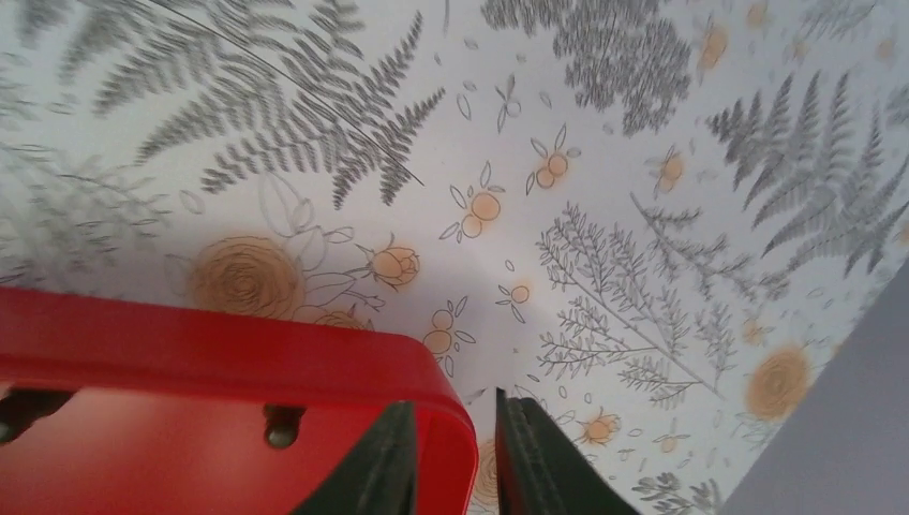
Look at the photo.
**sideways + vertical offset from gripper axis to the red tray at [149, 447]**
Left 4.7 inches; down 2.6 inches.

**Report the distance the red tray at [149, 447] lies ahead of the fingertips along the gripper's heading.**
About 2.0 inches.

